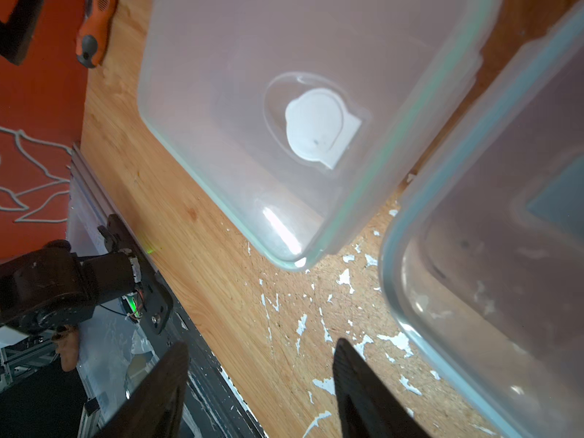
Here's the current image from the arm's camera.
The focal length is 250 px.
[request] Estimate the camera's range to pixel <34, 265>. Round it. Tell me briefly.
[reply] The depth of pixel <34, 265> is 9in.
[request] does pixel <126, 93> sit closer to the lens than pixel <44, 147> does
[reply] yep
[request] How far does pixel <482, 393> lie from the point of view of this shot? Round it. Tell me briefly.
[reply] The z-distance from the camera to pixel <482, 393> is 4in.
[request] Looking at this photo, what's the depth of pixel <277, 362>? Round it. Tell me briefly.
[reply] The distance between the lens and pixel <277, 362> is 9in.
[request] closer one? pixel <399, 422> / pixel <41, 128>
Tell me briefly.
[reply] Out of pixel <399, 422> and pixel <41, 128>, closest to the camera is pixel <399, 422>.
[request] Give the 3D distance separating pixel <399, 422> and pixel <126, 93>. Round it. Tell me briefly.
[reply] As the crow flies, pixel <399, 422> to pixel <126, 93> is 17in.
